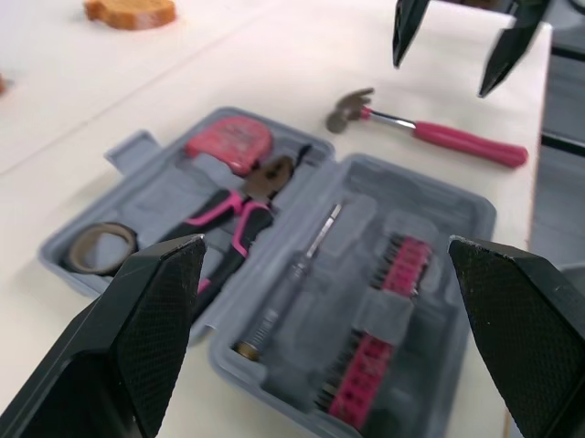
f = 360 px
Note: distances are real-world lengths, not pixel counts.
need distance point <427, 291> to point <228, 248>
Point <427, 291> and point <228, 248> sit about 12.6 cm from each other.
Point <213, 336> closer than point <226, 154>? Write 1 for yes and 0 for no.
1
which is nearer, point <228, 248> or point <63, 129>
Out of point <228, 248> and point <63, 129>, closest to the camera is point <228, 248>.
Point <396, 122> or point <427, 291>, which one's closer?
Out of point <427, 291> and point <396, 122>, closest to the camera is point <427, 291>.
Point <100, 26> is how far from the camera?
Measured from the camera, point <100, 26> is 46.6 cm away.
